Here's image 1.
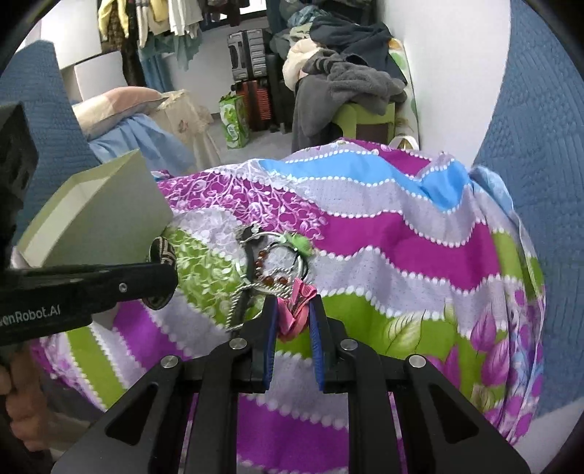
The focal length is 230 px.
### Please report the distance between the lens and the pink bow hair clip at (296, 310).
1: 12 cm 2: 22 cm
1

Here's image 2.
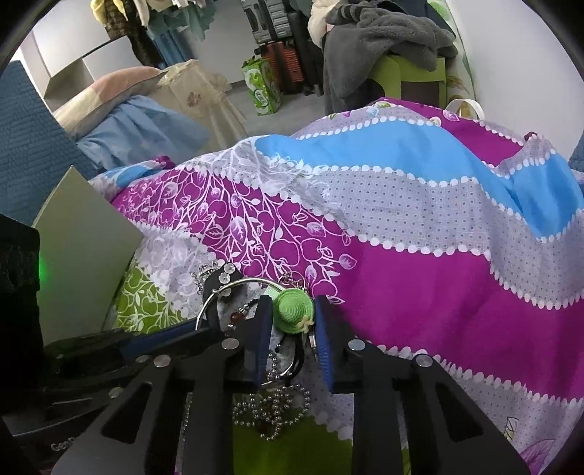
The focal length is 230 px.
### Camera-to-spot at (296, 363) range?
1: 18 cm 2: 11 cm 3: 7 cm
2

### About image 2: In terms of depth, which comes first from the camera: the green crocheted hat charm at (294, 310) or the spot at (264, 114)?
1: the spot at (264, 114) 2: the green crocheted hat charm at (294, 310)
2

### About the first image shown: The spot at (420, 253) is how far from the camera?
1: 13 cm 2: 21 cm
2

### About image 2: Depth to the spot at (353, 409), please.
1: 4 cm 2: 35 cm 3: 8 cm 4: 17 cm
3

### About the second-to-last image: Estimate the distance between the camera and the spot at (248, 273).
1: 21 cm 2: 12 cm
1

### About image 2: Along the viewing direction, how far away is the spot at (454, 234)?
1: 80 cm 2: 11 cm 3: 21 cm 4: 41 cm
2

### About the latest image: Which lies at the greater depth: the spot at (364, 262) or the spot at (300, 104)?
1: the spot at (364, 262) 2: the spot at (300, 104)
2

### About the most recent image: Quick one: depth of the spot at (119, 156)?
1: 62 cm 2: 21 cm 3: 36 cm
3

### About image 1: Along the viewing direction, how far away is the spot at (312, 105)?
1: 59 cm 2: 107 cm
1

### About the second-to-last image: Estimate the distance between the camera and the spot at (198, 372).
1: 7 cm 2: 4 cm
1

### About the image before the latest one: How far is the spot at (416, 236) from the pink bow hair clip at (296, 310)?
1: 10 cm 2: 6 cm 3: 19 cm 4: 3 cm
3

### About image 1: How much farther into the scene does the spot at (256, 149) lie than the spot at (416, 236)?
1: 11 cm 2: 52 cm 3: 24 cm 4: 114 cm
4

